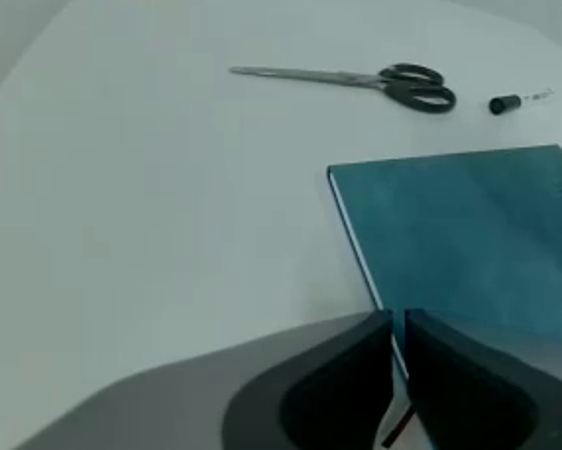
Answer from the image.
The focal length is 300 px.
> Say whether pixel [468, 77] sits closer to the lens than pixel [191, 217] does.
no
> Pixel [553, 4] and pixel [238, 61]: which one is nearer to the camera?
Pixel [238, 61], by the look of it.
> Depth to pixel [242, 26], please. (Unit: mm)
Estimated at 248 millimetres.
> Depth reading at pixel [193, 246] in mm?
It's 136 millimetres away.
> How far does pixel [415, 195] lie from the point of view of this shot in mm?
148 millimetres.
